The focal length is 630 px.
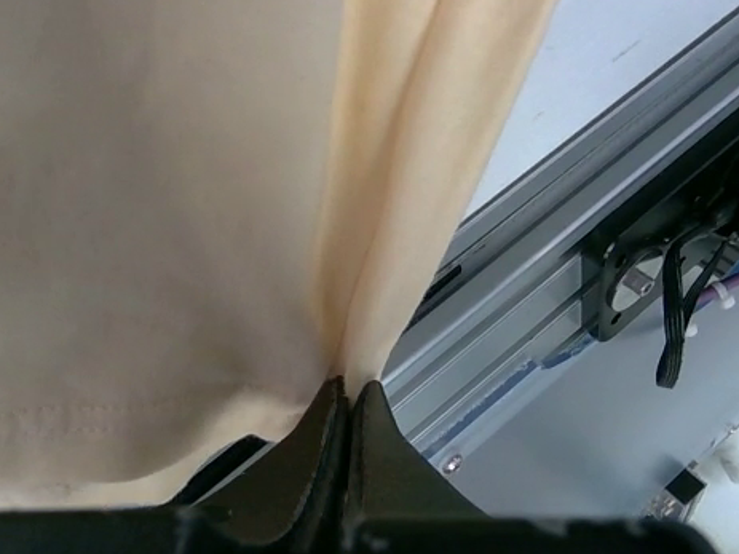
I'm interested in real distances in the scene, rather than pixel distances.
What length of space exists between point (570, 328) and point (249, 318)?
0.164 m

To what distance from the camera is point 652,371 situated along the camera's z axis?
0.363 metres

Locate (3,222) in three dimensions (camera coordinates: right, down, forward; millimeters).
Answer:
(-63, -9, 110)

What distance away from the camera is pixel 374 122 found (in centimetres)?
13.7

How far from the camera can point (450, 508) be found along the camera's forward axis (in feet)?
0.246

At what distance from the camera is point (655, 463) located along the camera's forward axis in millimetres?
523

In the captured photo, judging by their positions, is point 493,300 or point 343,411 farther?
point 493,300

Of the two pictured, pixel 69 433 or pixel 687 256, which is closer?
pixel 69 433

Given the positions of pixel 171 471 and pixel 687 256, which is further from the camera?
pixel 687 256

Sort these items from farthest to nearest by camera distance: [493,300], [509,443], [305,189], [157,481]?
1. [509,443]
2. [493,300]
3. [157,481]
4. [305,189]

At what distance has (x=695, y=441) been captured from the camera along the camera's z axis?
0.574 meters

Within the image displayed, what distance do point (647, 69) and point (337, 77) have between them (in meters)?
0.109

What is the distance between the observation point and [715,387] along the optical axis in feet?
1.634

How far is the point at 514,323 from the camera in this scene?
23.5cm

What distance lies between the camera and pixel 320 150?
0.439 feet

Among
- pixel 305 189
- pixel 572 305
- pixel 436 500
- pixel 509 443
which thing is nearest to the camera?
pixel 436 500

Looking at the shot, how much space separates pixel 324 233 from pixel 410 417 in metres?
0.106

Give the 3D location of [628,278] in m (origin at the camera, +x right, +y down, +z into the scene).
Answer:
(0.102, 0.000, 0.246)

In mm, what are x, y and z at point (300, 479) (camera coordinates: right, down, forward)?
(-10, 28, 86)

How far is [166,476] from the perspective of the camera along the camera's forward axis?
6.30 inches

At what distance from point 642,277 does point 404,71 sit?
0.159 metres

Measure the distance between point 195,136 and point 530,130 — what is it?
9.3 cm

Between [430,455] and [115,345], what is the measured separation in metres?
0.148
